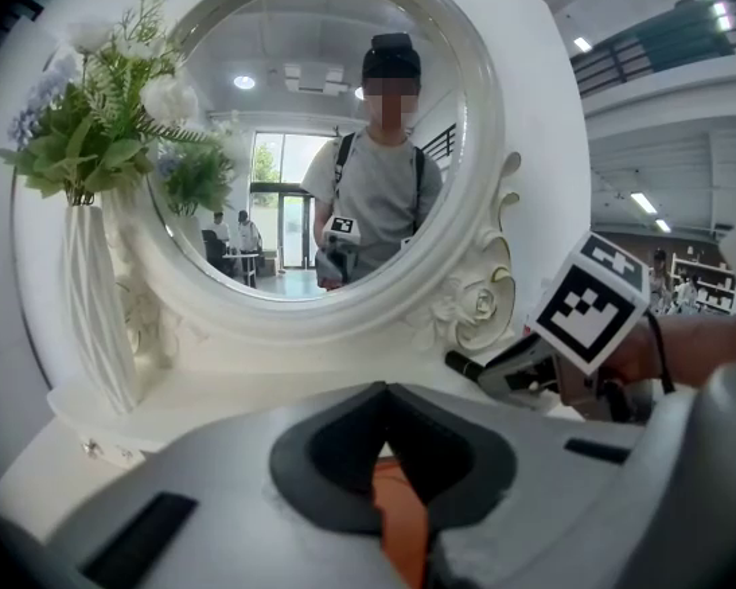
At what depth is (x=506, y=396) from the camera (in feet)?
0.56

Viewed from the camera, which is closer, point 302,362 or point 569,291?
point 569,291

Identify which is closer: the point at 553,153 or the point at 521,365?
the point at 521,365

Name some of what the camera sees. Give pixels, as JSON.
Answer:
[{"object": "orange box", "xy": [397, 502]}]

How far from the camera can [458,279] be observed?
0.835 ft

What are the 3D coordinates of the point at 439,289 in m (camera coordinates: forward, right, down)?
(0.255, 0.093, -0.006)

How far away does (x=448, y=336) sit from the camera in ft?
0.91

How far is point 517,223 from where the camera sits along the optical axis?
0.29 metres

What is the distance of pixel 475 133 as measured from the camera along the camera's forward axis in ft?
0.67

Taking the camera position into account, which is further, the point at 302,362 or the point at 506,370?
the point at 302,362

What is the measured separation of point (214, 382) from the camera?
0.22 metres

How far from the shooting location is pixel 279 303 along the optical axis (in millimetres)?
239

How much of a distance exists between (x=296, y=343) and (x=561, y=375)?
265 millimetres

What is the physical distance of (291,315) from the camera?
0.751ft

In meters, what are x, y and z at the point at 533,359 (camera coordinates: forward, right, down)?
(0.143, 0.145, 0.061)

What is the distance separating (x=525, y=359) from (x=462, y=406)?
5.22 inches

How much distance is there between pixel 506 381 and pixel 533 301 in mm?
260

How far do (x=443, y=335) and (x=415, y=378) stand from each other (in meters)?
0.07
